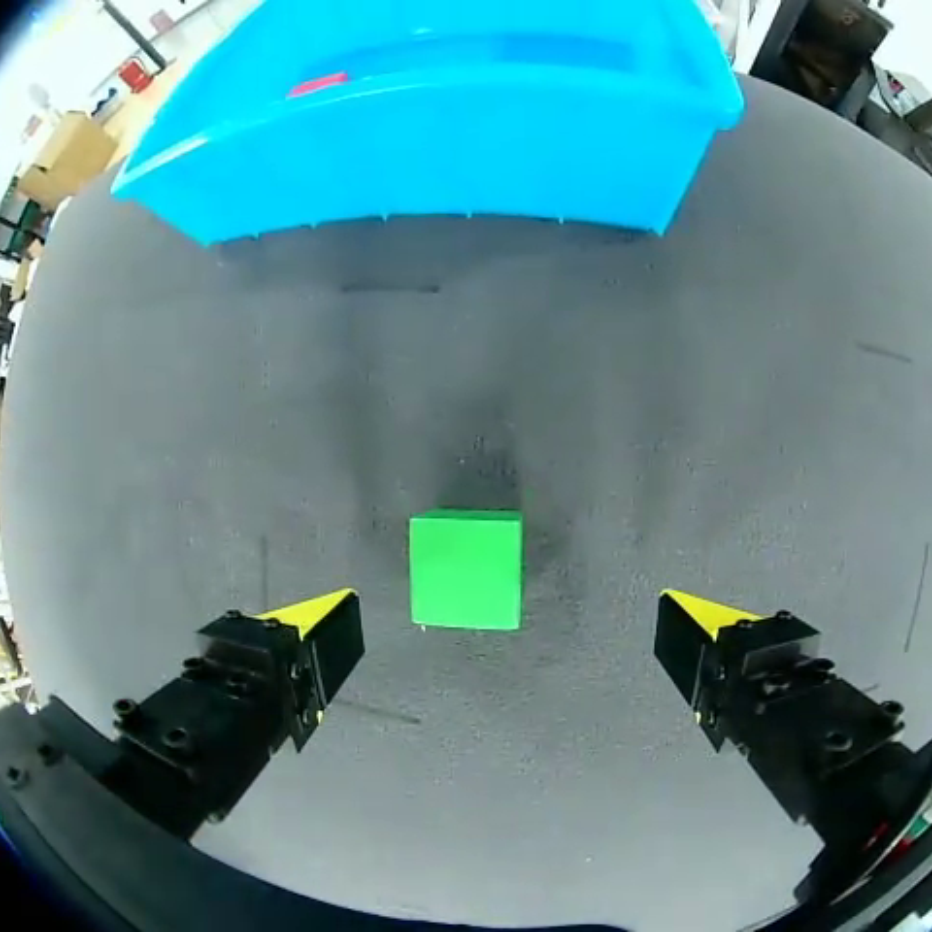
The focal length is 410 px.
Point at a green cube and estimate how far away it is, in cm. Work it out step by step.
Position in the image: (465, 552)
Edges: (410, 570), (521, 570)
Span in the image = 521 - 410 = 111 px
Actual span ≈ 2.8 cm
Depth = focal length * actual span / span in the image = 410 * 2.8 / 111 = 10.3 cm
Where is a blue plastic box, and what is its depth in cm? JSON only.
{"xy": [241, 160], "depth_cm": 8.4}
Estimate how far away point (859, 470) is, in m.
0.122
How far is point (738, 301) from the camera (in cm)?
12.8
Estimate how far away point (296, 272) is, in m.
0.134
